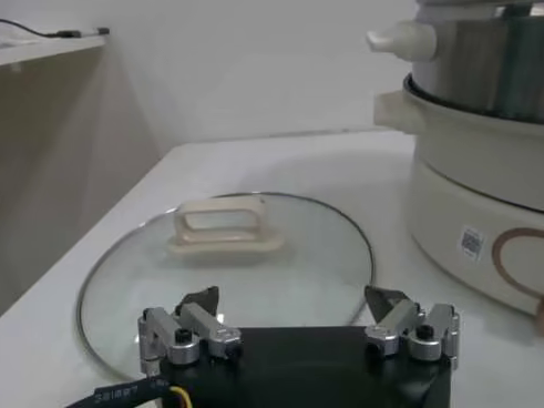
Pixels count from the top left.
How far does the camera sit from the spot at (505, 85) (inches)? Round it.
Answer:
8 in
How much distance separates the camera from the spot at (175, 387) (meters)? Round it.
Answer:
0.13 m
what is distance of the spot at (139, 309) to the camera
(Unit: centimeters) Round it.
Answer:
32 cm
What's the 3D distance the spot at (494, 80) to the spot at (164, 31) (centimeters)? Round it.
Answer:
57 cm
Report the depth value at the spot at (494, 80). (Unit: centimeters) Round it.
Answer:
22 cm
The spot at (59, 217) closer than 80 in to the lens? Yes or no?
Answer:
yes
